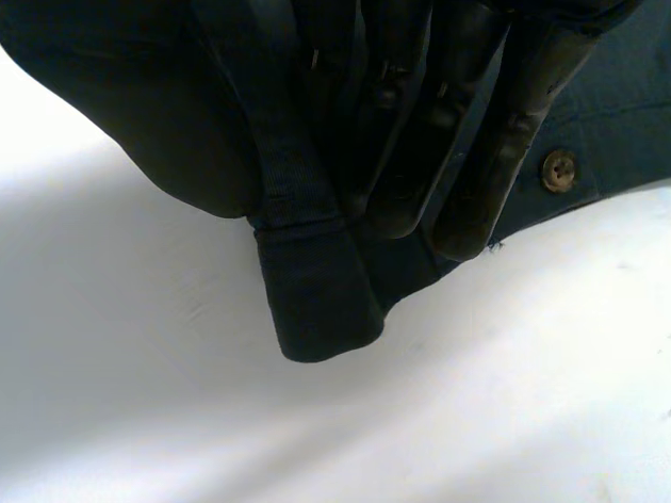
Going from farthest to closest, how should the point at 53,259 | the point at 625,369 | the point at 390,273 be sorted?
1. the point at 625,369
2. the point at 390,273
3. the point at 53,259

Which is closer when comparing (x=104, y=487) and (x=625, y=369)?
(x=104, y=487)

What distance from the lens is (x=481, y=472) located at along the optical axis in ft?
0.533

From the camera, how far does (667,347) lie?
0.202 metres

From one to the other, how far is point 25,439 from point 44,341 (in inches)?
1.21

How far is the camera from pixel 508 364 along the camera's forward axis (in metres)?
0.174

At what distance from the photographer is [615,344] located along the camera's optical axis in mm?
193

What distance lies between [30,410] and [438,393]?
0.139m

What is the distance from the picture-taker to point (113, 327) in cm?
13.4

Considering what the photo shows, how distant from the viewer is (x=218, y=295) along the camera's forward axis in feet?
0.473

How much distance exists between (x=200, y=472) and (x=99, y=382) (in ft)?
0.144

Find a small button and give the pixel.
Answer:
(558, 169)

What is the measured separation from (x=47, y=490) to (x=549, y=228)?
21.6 cm

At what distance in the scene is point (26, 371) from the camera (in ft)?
0.428

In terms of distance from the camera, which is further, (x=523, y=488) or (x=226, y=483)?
(x=523, y=488)

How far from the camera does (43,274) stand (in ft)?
0.433

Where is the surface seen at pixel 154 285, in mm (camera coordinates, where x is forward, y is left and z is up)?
(139, 60, -11)

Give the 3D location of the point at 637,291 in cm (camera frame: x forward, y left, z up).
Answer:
(20.3, -14.6, -1.9)
